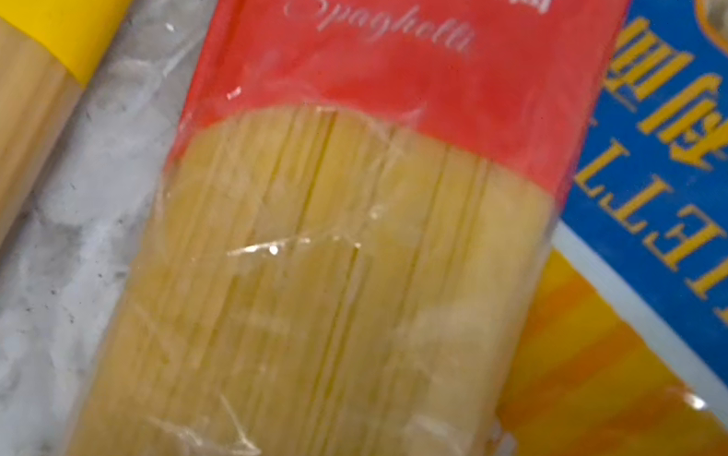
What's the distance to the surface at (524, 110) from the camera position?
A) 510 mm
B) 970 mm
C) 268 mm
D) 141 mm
D
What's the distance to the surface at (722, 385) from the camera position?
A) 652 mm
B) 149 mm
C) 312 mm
B
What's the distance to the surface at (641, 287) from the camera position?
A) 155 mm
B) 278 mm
A
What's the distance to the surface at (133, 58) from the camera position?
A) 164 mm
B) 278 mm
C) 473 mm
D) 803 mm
A
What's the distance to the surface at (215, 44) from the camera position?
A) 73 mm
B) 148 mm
B
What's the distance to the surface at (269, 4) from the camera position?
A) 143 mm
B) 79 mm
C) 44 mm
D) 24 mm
A
